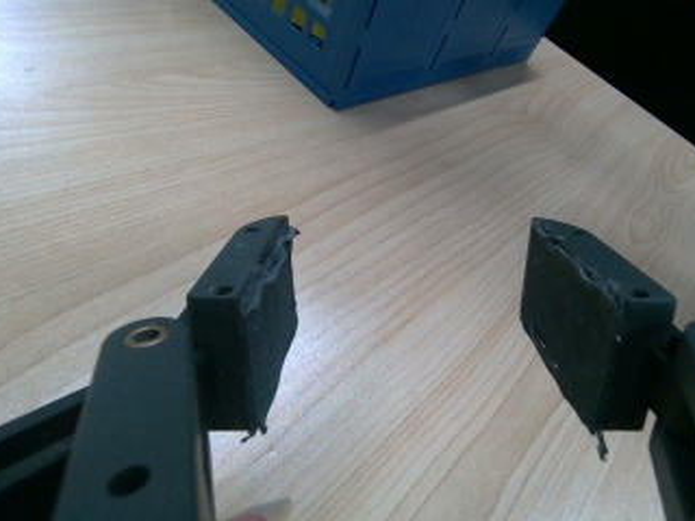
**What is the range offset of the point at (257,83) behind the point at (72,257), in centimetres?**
The point at (257,83) is 10 cm farther back.

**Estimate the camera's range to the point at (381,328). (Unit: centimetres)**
Around 19 cm.

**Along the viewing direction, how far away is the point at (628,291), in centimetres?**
Close to 7 cm.

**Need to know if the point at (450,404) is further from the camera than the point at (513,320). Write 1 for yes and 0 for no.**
0

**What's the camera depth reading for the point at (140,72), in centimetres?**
Maybe 24 cm.

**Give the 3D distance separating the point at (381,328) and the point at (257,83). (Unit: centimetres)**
I'd say 16 cm.

